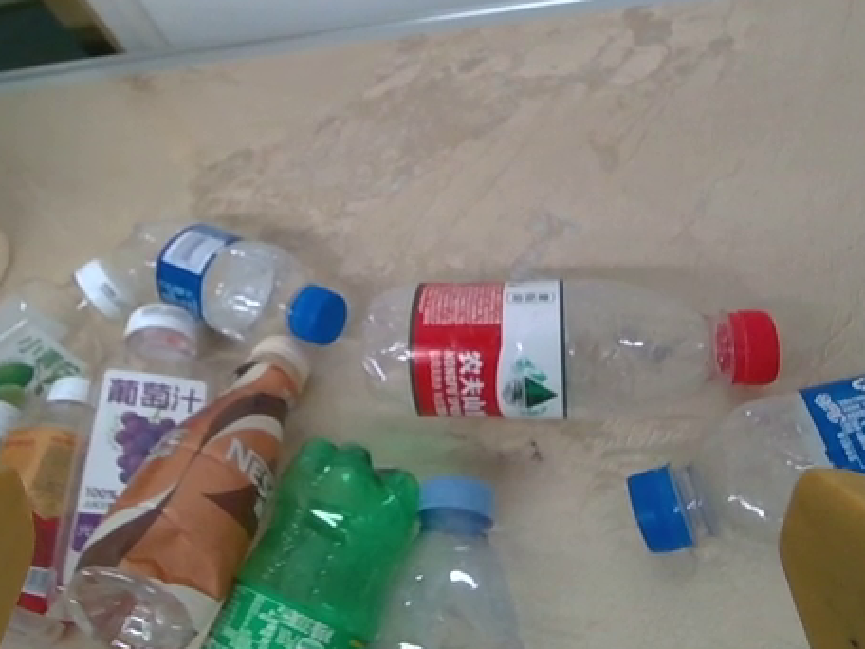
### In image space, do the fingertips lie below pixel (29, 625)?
no

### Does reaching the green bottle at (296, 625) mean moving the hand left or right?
left

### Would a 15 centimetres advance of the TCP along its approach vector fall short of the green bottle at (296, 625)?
no

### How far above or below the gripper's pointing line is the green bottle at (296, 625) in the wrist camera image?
18.3 centimetres down

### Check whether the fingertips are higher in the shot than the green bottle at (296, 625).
yes

